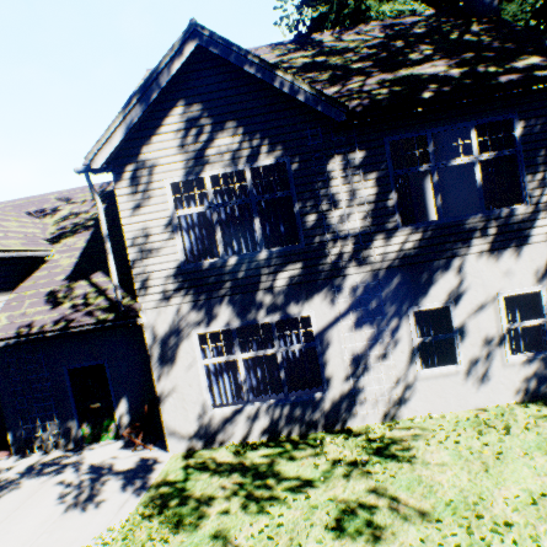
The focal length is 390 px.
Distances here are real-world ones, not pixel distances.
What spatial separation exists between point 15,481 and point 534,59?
50.8ft

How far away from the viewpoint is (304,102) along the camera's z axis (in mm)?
8191

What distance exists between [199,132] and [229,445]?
7268 millimetres

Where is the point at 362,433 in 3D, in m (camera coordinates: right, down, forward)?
(1.98, 3.54, 8.57)

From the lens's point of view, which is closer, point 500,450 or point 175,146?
point 500,450

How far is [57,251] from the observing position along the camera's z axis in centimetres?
1188

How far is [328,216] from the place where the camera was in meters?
8.77

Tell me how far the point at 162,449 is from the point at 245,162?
7.21 meters

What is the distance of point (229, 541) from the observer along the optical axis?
20.2ft

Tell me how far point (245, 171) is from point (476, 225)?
5357 millimetres

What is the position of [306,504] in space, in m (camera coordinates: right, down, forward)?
(0.58, 3.92, 6.61)

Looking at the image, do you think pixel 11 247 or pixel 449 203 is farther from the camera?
pixel 449 203

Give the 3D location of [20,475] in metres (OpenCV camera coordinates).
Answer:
(-6.19, 4.96, 10.12)

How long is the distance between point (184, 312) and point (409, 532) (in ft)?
20.4

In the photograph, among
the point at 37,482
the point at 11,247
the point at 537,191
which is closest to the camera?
the point at 537,191

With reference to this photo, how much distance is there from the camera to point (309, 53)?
12.1 m

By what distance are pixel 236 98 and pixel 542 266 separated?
772 cm

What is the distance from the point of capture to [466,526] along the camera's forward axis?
529 cm

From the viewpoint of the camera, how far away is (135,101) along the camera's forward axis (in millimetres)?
8496

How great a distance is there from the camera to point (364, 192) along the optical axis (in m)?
8.61

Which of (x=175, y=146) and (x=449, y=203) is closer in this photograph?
(x=175, y=146)

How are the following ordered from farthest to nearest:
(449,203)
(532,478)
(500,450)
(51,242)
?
(449,203) > (51,242) > (500,450) > (532,478)

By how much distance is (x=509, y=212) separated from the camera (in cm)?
830
